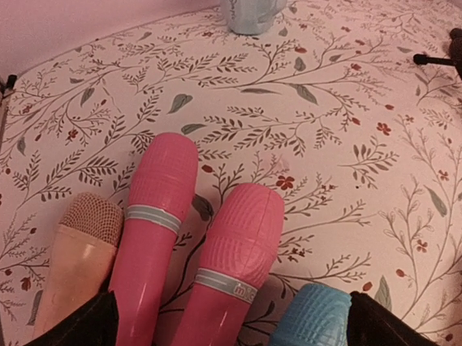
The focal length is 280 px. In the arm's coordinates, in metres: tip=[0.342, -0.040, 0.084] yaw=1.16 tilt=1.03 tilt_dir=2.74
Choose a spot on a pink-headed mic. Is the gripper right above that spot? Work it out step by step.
Pink-headed mic: at (243, 237)
Spot straight below the gripper: (232, 319)
Error right in the image ≈ 0.006 m
Error up in the image ≈ 0.044 m
Image right, in the arm's axes = (cos(yaw), sin(yaw)) = (cos(1.16), sin(1.16)) = (0.399, 0.917)
Image up, in the arm's axes = (-sin(yaw), cos(yaw)) = (-0.917, 0.399)
Move = error right × image right + error up × image up = 0.006 × (0.399, 0.917) + 0.044 × (-0.917, 0.399) = (-0.038, 0.023) m
Goal = tip + move = (0.342, -0.040) + (-0.038, 0.023) = (0.304, -0.017) m
Length of the move = √((-0.038)² + 0.023²) = 0.044 m
Lined up (within 0.02 m)? 0.044 ≥ 0.02, so no
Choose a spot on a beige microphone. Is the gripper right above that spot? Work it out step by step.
Beige microphone: at (88, 235)
Spot straight below the gripper: (232, 319)
Error right in the image ≈ -0.086 m
Error up in the image ≈ 0.041 m
Image right, in the arm's axes = (cos(yaw), sin(yaw)) = (cos(1.16), sin(1.16)) = (0.399, 0.917)
Image up, in the arm's axes = (-sin(yaw), cos(yaw)) = (-0.917, 0.399)
Move = error right × image right + error up × image up = -0.086 × (0.399, 0.917) + 0.041 × (-0.917, 0.399) = (-0.072, -0.063) m
Goal = tip + move = (0.342, -0.040) + (-0.072, -0.063) = (0.270, -0.103) m
Length of the move = √((-0.072)² + (-0.063)²) = 0.096 m
Lined up (within 0.02 m)? 0.096 ≥ 0.02, so no
